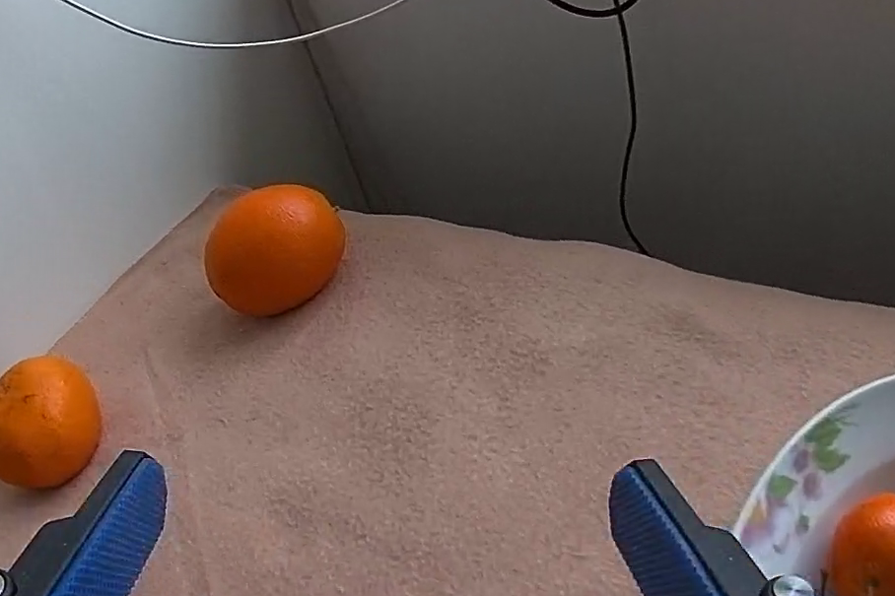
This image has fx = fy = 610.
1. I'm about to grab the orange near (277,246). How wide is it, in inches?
3.0 in
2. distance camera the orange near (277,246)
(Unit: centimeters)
29.5 cm
